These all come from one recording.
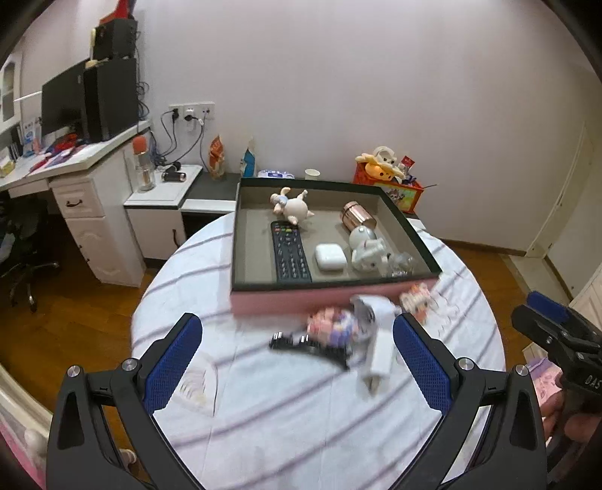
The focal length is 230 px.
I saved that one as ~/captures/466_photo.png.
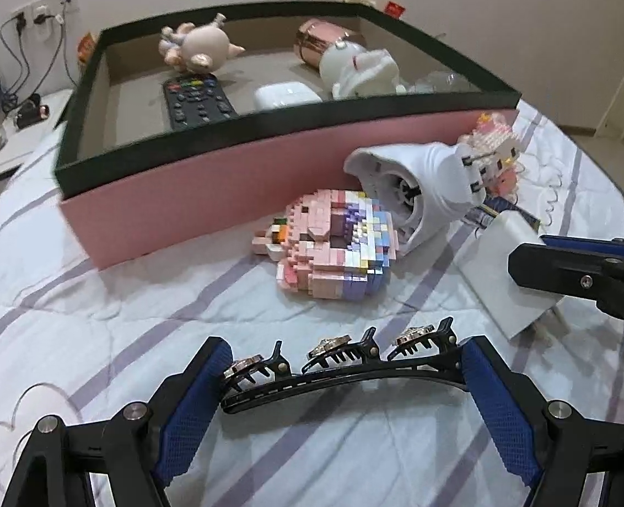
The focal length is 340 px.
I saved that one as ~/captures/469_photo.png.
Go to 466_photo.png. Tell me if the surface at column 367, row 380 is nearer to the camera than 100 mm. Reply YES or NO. NO
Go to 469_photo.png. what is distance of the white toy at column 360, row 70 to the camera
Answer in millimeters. 199 mm
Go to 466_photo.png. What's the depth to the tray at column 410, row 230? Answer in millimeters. 354 mm
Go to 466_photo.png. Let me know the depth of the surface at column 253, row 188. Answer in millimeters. 402 mm
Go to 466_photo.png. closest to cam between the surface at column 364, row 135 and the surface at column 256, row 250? the surface at column 256, row 250
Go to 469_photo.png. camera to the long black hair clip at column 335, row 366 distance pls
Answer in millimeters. 112 mm
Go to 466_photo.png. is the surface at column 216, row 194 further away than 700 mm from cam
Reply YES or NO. YES
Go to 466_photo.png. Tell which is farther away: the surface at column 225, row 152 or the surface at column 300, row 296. the surface at column 225, row 152
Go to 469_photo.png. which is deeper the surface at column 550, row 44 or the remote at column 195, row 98 the surface at column 550, row 44
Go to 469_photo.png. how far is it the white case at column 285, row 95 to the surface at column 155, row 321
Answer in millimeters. 159 mm
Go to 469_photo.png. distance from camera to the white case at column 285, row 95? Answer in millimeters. 206 mm
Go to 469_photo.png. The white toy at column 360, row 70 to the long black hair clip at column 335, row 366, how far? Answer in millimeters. 183 mm
